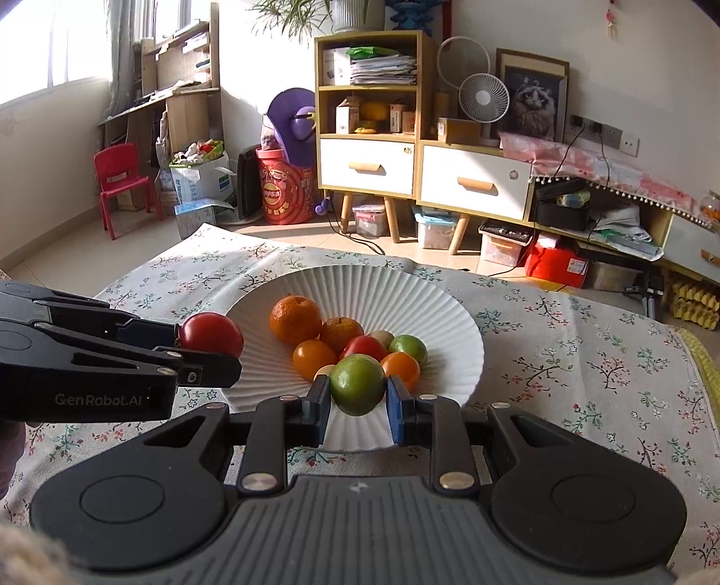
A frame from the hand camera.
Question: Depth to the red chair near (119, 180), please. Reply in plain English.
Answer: It's roughly 151.0 cm from the lens.

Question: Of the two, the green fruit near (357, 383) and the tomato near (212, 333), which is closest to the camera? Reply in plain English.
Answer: Should be the green fruit.

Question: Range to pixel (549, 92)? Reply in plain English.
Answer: That's 86.9 cm.

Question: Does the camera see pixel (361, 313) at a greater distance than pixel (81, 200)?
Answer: no

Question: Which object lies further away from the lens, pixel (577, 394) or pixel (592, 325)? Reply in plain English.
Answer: Pixel (592, 325) is further away.

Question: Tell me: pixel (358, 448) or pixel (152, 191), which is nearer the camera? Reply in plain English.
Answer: That would be pixel (358, 448).

